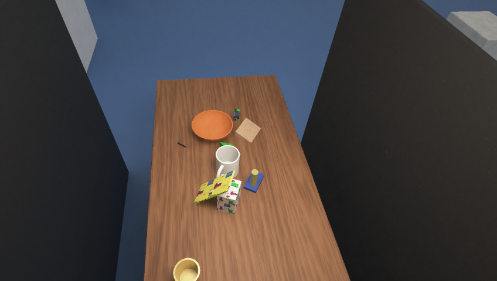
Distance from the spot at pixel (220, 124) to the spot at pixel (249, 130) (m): 0.110
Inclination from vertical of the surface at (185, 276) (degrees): 90
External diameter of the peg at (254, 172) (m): 0.021
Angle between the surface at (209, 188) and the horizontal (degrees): 50
